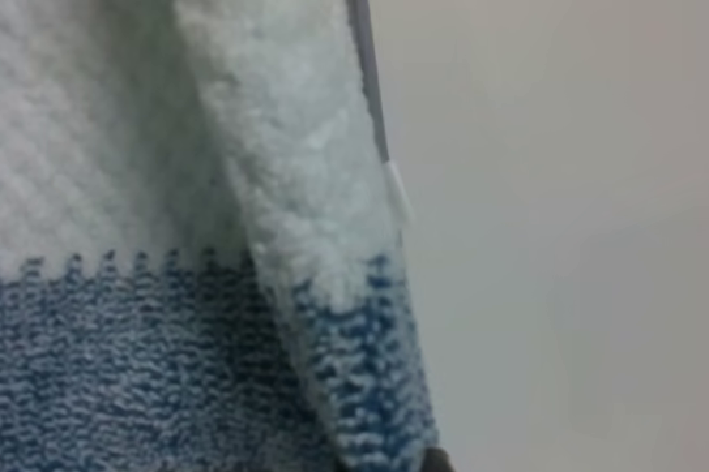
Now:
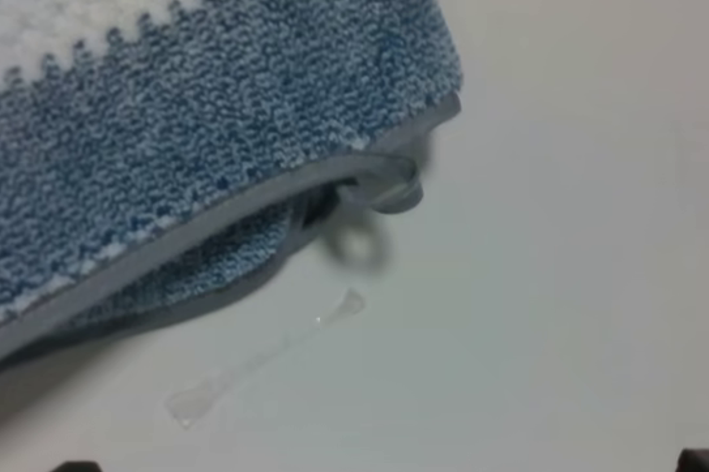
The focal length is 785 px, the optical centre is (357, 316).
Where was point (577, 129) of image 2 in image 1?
[593, 236]
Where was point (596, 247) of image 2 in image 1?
[596, 347]
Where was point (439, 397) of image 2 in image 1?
hidden
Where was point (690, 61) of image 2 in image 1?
[703, 188]
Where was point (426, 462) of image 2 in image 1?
out of view
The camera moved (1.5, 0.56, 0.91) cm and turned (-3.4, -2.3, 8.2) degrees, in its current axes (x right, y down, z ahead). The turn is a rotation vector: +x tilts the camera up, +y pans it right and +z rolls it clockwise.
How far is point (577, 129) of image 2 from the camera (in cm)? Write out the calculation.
In image 1: (593, 236)
Lens distortion: small
With the camera's turn undone = (593, 236) rotated by (3.4, 2.3, -8.2) degrees = (612, 151)
Disparity in x = 612 - 577 = 35 px
Pixels from centre = 612 - 357 = 255 px
Depth = (focal length * move right - pixels from centre * move ahead) / disparity = (785 * 1.5 - 255 * 0.91) / 35 = (1177.5 - 232.05) / 35 = 945.45 / 35 = 27.0 cm
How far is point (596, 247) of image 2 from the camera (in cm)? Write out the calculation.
In image 1: (596, 347)
Lens distortion: small
With the camera's turn undone = (596, 347) rotated by (3.4, 2.3, -8.2) degrees = (630, 263)
Disparity in x = 630 - 596 = 34 px
Pixels from centre = 630 - 357 = 273 px
Depth = (focal length * move right - pixels from centre * move ahead) / disparity = (785 * 1.5 - 273 * 0.91) / 34 = (1177.5 - 248.43) / 34 = 929.07 / 34 = 27.3 cm
